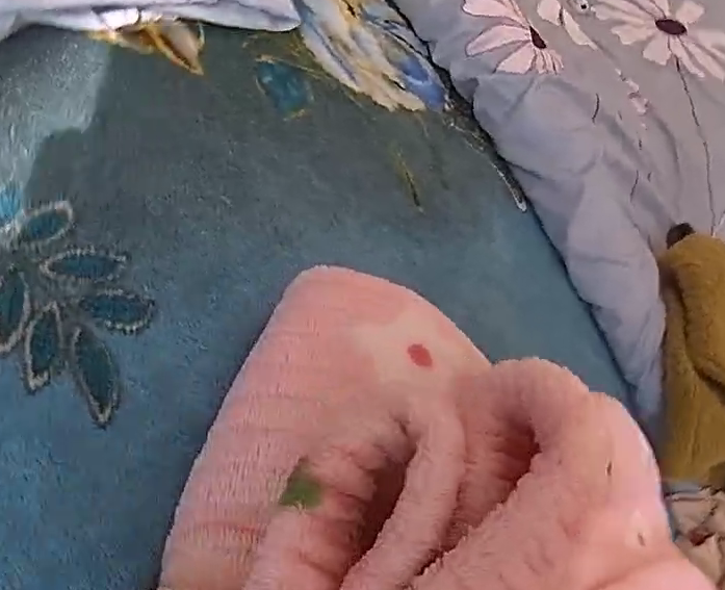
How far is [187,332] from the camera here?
192 millimetres

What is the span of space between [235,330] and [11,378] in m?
0.080

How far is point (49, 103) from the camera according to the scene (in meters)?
0.203

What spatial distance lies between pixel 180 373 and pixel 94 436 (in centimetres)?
3.7

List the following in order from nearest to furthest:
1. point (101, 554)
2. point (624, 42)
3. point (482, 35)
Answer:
1. point (101, 554)
2. point (482, 35)
3. point (624, 42)

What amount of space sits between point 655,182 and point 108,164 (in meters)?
0.660

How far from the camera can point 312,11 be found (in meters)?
0.407

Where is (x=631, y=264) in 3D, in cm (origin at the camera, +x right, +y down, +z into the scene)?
(20.7, -3.5, 46.8)

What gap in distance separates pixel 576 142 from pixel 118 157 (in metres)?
0.369

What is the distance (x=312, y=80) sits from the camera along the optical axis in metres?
0.350

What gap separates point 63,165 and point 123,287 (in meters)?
0.050

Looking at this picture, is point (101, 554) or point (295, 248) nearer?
point (101, 554)

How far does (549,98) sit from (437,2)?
116 mm

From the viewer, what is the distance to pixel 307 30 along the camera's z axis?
38.6 cm

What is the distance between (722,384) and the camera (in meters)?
0.427

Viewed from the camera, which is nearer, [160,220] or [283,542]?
[283,542]

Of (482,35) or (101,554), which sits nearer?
(101,554)

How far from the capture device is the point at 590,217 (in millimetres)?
467

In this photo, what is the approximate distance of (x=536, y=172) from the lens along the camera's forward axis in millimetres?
478

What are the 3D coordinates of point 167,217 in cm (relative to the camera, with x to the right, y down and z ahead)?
(-6.4, -2.8, 21.2)

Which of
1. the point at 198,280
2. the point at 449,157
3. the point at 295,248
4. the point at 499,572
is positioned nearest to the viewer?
the point at 499,572

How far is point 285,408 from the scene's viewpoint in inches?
6.37

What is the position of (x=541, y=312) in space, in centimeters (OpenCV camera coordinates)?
(11.8, 0.6, 41.4)
